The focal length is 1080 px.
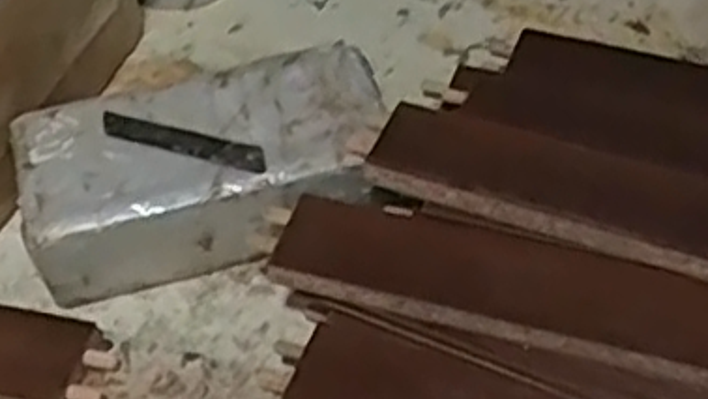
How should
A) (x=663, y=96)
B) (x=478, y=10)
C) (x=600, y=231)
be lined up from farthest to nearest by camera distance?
(x=478, y=10) → (x=663, y=96) → (x=600, y=231)

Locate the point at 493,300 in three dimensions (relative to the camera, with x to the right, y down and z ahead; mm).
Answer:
(71, 51, 546)

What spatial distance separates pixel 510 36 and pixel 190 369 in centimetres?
32.1

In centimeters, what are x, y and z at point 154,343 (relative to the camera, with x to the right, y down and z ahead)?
(-10.5, 7.6, 57.3)

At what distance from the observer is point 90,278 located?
58.4cm

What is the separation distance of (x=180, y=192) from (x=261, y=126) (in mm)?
60

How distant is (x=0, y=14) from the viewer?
0.60 m

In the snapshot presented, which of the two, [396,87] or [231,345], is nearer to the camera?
[231,345]

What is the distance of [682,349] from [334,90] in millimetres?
236

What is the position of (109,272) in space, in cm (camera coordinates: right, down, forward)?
(-13.1, 3.9, 58.5)

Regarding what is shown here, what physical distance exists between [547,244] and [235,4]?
0.35 m

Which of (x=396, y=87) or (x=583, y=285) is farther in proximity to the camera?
(x=396, y=87)

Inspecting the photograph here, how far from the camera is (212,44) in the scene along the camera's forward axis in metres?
0.75

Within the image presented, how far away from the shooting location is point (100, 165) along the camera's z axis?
0.58 metres

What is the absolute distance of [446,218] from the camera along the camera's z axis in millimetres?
556

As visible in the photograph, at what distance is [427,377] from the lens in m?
0.53

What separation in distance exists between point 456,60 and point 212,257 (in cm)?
22.9

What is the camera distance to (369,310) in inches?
20.99

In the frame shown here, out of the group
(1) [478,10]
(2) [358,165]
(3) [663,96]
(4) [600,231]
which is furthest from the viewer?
(1) [478,10]

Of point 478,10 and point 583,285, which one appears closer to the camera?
point 583,285

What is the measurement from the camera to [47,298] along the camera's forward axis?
1.982ft

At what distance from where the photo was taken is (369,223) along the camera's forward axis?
1.856ft

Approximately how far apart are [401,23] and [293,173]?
0.22 meters
